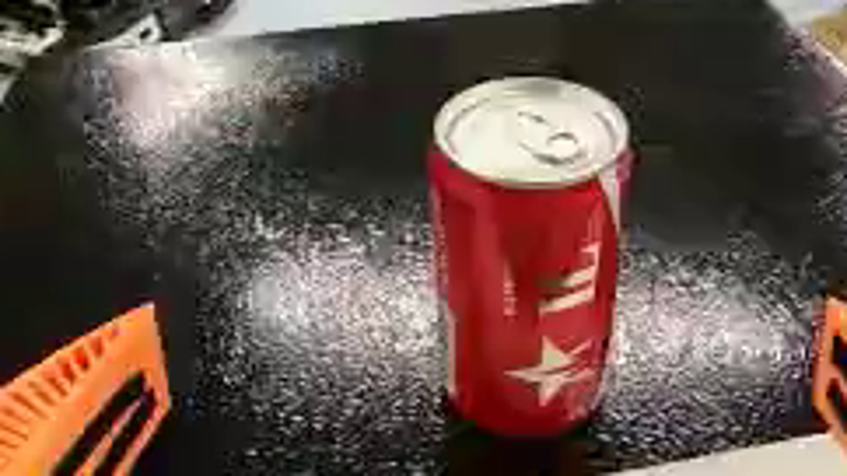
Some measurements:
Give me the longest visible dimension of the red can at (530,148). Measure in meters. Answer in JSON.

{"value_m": 0.112}

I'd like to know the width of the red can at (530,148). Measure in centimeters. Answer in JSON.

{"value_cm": 5.2}

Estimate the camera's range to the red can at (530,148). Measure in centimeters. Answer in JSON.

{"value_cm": 22.8}

